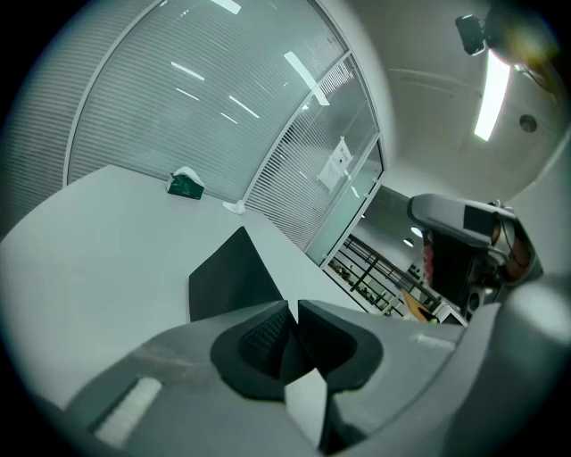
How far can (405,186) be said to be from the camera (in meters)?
1.628

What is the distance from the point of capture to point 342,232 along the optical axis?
213.5cm

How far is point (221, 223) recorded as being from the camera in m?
0.491

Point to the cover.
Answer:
(231,278)

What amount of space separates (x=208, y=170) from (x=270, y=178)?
1.318 feet

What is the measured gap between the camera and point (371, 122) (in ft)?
3.589

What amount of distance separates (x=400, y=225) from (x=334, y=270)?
289.9 centimetres

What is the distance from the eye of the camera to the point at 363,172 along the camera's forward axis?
5.073 ft

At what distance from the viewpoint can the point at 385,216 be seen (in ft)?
12.565

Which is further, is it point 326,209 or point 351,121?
point 326,209

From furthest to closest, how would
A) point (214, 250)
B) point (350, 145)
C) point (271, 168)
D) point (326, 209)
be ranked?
point (326, 209) > point (350, 145) > point (271, 168) > point (214, 250)

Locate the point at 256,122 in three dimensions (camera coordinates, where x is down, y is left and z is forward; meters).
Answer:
(-0.603, 0.166, 0.629)

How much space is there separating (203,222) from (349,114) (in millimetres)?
1382

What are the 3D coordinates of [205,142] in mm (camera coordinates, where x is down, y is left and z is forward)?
(-442, 405, 548)

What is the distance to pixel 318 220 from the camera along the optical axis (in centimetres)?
150.4

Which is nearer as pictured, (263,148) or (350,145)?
(263,148)

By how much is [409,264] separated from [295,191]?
4357 mm

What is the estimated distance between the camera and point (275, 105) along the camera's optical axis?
617mm
